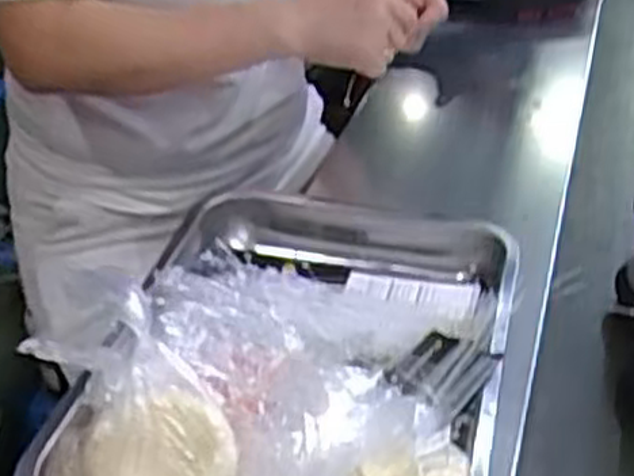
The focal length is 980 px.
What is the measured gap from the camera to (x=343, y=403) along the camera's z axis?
60.4cm

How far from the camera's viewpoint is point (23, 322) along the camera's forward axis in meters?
1.303

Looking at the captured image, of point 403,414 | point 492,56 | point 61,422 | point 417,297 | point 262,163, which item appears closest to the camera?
point 403,414

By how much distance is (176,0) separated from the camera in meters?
0.872

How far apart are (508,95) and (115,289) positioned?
607 millimetres

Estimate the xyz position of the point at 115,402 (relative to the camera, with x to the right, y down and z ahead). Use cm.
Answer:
(-11.1, 9.1, 56.3)

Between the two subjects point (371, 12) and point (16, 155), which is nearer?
point (371, 12)

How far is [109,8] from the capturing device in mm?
805

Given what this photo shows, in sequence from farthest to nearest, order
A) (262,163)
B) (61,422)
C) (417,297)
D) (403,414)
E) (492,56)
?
(492,56), (262,163), (417,297), (61,422), (403,414)

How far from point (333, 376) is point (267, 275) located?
148 millimetres

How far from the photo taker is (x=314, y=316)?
2.309 feet

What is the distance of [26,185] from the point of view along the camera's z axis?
105.2 cm

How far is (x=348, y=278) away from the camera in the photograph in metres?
0.759

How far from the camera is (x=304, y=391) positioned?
60.2cm

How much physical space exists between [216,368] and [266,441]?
7.5 cm

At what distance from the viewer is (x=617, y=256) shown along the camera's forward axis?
0.782 meters

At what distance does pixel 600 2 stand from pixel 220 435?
2.765 ft

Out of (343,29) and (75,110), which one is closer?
(343,29)

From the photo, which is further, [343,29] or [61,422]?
[343,29]

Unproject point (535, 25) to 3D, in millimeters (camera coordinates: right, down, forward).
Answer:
(273, -267, 1205)

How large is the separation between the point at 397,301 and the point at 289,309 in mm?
86

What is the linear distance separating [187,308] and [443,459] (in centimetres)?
22.1

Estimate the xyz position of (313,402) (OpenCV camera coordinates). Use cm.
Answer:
(-0.2, 9.8, 58.8)
